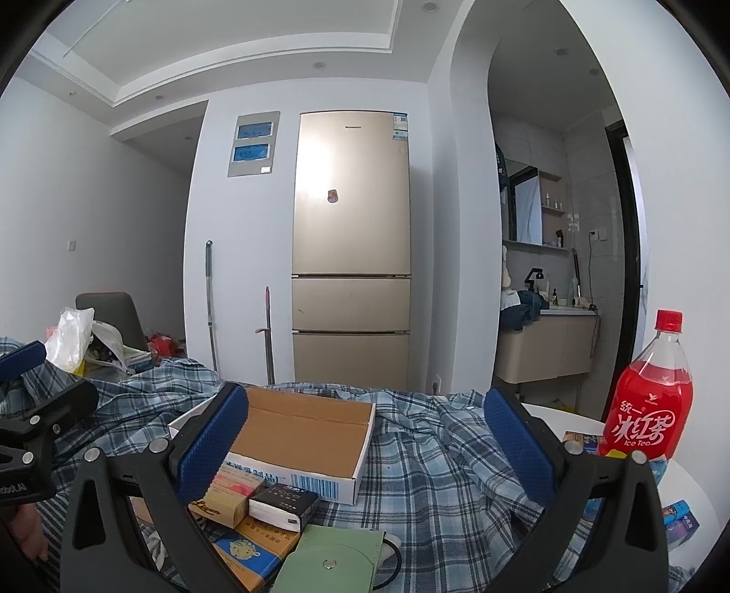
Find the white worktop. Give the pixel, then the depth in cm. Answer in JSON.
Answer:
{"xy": [570, 418], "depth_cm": 37.6}

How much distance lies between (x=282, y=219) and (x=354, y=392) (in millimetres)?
1471

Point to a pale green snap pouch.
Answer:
(329,561)

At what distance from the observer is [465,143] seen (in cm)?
124.9

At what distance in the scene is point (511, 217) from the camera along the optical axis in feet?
5.76

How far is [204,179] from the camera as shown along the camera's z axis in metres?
1.63

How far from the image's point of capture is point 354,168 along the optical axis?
1.17 metres

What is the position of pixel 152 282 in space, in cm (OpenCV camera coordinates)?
(-252.2, -26.2, 263.8)

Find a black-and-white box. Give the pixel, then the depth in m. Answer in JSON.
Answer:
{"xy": [283, 500], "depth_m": 0.198}

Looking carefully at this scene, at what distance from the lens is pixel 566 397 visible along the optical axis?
177.8cm

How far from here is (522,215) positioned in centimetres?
179.2

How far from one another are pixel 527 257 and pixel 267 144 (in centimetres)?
199.1

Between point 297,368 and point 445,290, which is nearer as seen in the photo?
point 297,368

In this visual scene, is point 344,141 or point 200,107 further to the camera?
point 200,107

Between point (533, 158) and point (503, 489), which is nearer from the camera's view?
point (503, 489)

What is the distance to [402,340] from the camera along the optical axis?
1251 millimetres

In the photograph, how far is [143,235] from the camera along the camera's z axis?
2.41 meters

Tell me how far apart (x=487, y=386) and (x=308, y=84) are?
7.742ft

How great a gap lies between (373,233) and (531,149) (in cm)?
162.3

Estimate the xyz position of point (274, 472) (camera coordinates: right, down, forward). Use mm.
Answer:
(-93, 175, 243)
